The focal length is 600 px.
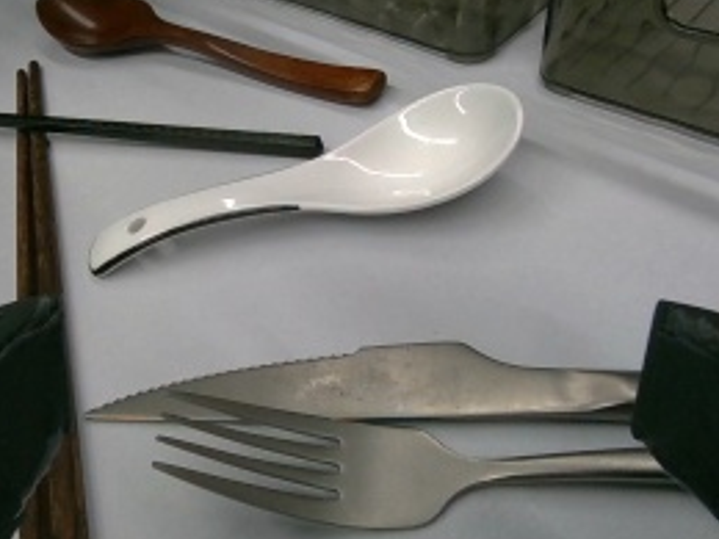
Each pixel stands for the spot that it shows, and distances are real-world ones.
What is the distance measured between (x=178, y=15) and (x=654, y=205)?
0.731 ft

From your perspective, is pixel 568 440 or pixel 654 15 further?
pixel 654 15

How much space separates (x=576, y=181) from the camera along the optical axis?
0.183 meters

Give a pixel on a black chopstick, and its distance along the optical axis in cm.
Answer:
[64,125], 22.3 cm

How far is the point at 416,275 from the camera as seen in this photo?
0.545ft

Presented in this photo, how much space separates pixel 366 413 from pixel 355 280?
4.1 cm

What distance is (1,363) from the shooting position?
6.4cm

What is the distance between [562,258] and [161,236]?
0.111 metres

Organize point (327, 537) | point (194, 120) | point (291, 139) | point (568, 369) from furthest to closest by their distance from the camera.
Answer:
point (194, 120) → point (291, 139) → point (568, 369) → point (327, 537)

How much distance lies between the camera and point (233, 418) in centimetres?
14.2

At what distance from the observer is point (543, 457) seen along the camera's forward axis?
12.9 centimetres

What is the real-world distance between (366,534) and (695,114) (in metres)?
0.151

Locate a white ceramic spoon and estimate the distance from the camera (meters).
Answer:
(369, 167), 0.182 meters

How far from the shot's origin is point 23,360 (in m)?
0.068

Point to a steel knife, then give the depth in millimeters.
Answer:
(396, 385), 144 millimeters

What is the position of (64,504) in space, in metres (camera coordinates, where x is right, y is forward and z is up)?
(-0.067, 0.129, -0.053)

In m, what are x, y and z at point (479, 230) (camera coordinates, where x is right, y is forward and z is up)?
(0.033, 0.175, 0.011)

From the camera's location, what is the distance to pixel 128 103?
0.774ft

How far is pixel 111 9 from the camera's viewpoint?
0.833 ft

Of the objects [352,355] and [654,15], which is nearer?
[352,355]
